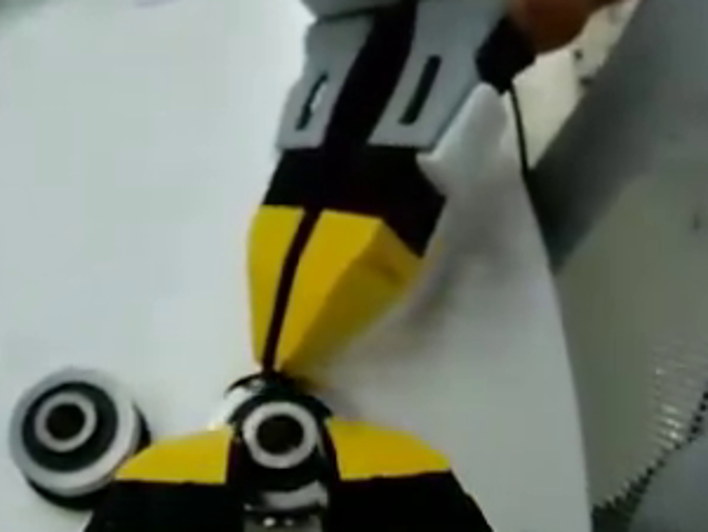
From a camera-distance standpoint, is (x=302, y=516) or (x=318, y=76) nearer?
(x=302, y=516)

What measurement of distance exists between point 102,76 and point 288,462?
32.7 centimetres

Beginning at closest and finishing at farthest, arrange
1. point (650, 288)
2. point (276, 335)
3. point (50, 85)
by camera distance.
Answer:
point (276, 335) → point (50, 85) → point (650, 288)

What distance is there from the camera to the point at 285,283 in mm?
143

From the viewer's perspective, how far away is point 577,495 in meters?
0.135

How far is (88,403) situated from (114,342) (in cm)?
4.2

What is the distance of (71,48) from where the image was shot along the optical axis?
1.215ft

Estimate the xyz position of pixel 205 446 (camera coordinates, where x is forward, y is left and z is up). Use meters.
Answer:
(0.102, 0.031, -0.040)

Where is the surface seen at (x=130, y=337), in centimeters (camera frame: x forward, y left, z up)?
(17.0, 8.1, -2.8)

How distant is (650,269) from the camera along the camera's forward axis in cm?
136.8

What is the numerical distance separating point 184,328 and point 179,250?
0.042 meters

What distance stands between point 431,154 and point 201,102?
212mm

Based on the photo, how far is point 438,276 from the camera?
0.197 metres

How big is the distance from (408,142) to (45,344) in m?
0.149

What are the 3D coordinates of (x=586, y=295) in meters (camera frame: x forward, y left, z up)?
(1.310, -0.660, -0.099)

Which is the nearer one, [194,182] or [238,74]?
[194,182]

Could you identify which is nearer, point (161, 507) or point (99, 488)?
point (161, 507)

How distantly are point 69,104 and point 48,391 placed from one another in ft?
0.799

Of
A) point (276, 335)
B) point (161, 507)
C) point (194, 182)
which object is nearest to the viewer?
point (161, 507)

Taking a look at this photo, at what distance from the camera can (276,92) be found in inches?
11.78

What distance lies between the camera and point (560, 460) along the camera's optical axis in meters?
0.144

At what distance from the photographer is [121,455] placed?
0.123 meters

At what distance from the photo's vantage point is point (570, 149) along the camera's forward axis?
23.0 cm
